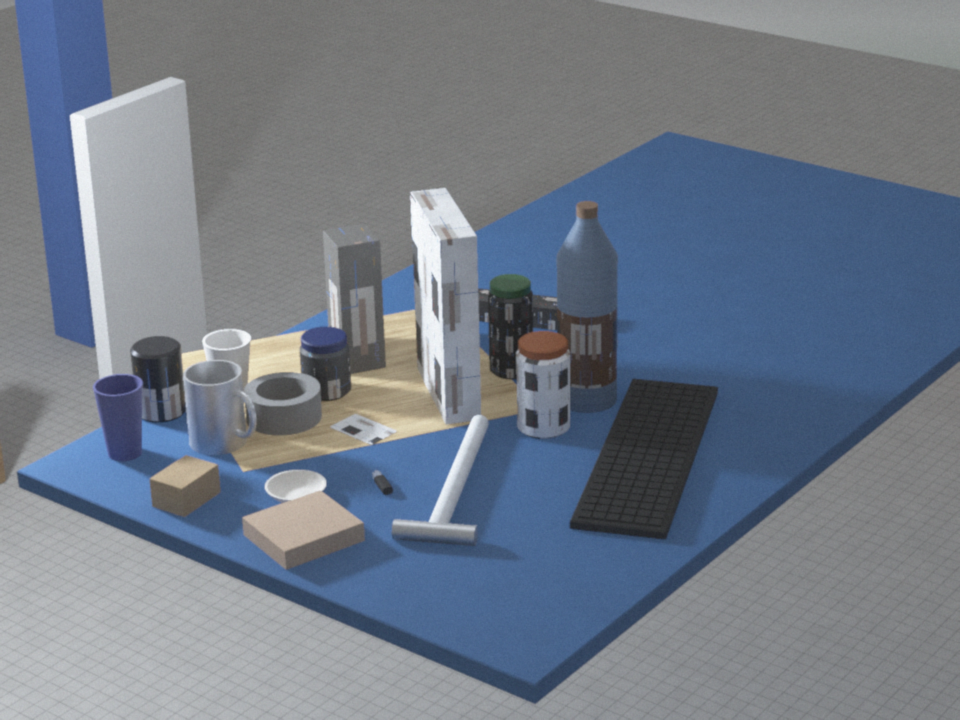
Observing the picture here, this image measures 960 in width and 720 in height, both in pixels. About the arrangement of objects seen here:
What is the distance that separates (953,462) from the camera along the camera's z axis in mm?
4866

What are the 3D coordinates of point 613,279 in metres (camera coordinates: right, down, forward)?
(0.192, -0.116, 3.053)

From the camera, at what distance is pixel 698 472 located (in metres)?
2.957

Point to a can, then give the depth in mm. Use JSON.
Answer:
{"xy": [159, 377], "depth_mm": 3092}

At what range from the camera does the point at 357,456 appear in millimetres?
3021

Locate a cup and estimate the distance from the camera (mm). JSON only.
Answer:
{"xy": [120, 415], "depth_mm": 2983}

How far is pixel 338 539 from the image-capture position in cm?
278.2

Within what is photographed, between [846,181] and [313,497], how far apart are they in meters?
1.496

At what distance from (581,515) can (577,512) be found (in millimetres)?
14

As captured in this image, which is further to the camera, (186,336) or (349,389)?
(186,336)

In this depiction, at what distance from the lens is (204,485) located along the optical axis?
2.899m

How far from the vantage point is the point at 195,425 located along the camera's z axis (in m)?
3.022

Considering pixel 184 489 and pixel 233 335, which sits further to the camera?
pixel 233 335

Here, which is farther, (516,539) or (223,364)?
(223,364)

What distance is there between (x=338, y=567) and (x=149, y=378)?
513mm

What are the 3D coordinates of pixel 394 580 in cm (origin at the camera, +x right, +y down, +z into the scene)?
(-10.9, 28.2, 272.0)

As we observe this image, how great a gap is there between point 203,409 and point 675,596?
164.6 cm

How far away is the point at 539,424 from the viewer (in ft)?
9.969

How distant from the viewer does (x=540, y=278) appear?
3.568 meters
